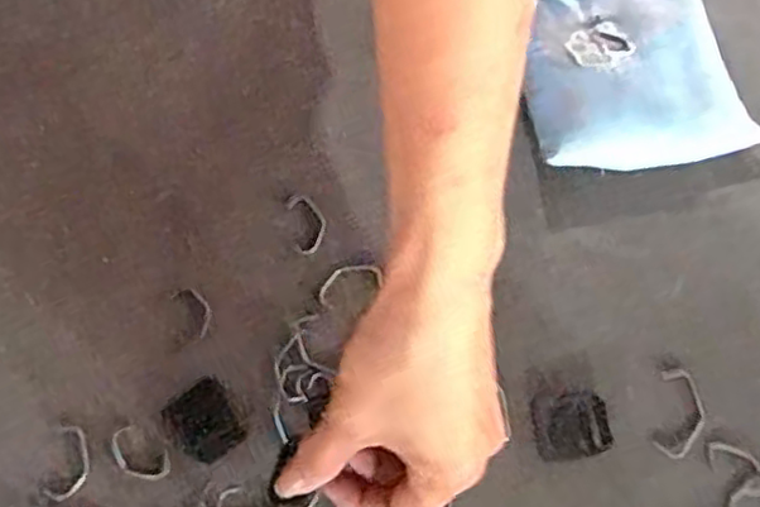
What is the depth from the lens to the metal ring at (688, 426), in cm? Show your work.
Edge pixels: (681, 366), (672, 459)
Real span parallel to the image plane ≈ 4.5 cm
Span in the image = √((681 − 672)² + (459 − 366)²) = 93 px
Focal length ≈ 810 px
Distance from the camera = focal length × real span / span in the image = 810 × 4.5 / 93 = 39.2 cm
